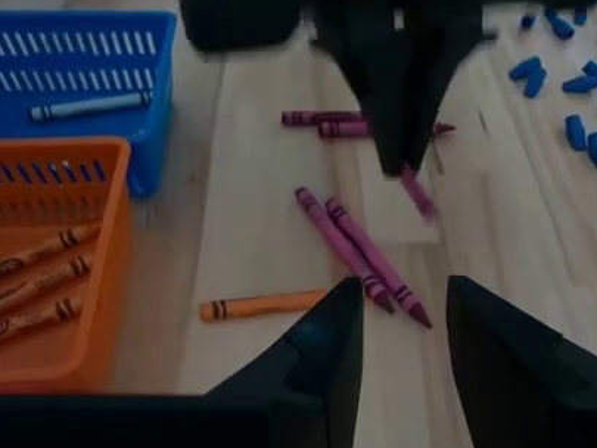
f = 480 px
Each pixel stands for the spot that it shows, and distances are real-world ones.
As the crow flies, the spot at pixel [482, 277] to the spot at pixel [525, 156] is 0.103 m.
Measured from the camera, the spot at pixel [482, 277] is 0.254 m away.
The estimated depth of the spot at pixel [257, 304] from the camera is 0.245 m.
